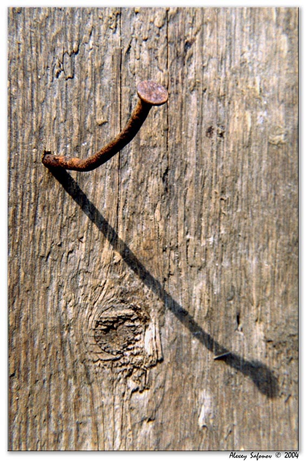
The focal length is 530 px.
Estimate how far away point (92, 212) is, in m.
0.183
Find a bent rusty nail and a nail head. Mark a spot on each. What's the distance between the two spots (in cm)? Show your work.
Bent rusty nail: pixel (123, 139), depth ~ 15.6 cm
Nail head: pixel (152, 93), depth ~ 14.8 cm
Offset in the image plane ~ 1.4 cm
Depth offset = 15.6 - 14.8 = 0.8 cm
Straight-line distance = sqrt(offset in the image plane**2 + depth offset**2) = sqrt(1.4**2 + 0.8**2) = 1.6 cm
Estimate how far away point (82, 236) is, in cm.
18.3
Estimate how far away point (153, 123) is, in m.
0.183
